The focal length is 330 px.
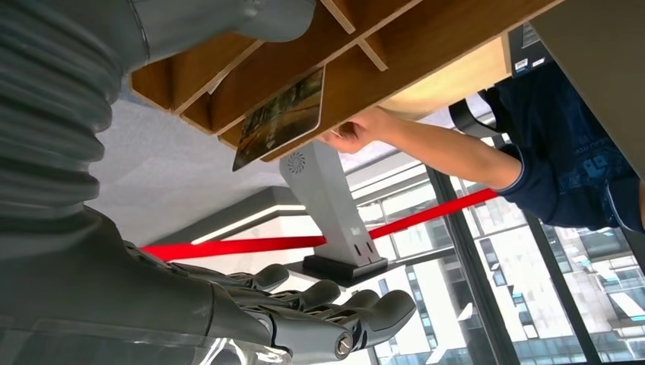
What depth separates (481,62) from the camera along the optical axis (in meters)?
0.46

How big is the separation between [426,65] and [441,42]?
0.01 metres

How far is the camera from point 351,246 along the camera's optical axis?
46.28 inches

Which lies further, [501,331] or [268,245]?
[501,331]

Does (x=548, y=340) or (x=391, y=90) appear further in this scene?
(x=548, y=340)

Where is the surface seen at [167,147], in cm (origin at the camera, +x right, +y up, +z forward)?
(-95.0, 24.3, 201.3)

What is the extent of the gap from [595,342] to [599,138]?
268.0 centimetres

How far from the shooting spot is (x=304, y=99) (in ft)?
0.48

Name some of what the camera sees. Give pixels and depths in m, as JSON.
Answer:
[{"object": "picture-printed card", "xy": [282, 117], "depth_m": 0.152}]

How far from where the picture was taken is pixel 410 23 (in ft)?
0.50

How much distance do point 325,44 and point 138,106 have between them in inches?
68.76

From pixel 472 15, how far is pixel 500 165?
0.51 meters

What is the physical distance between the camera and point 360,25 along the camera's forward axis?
0.14 metres

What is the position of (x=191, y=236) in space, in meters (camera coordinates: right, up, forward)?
(-1.384, -0.526, 3.465)

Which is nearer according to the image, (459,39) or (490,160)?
(459,39)

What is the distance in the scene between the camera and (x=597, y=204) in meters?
0.63

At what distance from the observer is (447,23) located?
0.470ft

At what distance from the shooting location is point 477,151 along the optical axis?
0.56 metres
